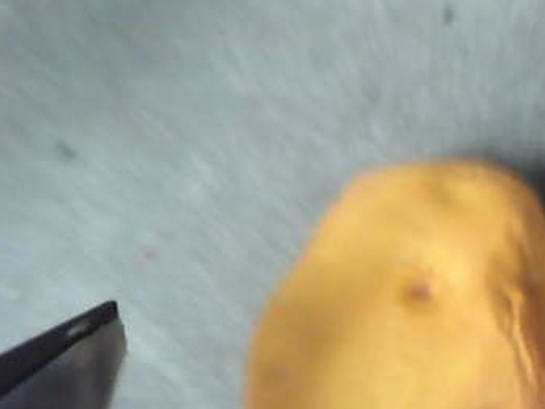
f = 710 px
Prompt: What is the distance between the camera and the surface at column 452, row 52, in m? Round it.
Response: 0.19

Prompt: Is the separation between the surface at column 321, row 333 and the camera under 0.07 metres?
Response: No

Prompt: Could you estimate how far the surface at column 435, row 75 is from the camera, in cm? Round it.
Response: 19

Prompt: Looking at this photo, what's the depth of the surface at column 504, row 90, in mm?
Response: 188

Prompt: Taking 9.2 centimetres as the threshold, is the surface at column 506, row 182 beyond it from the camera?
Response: Yes

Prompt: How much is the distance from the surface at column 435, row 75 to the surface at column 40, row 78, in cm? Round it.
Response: 12

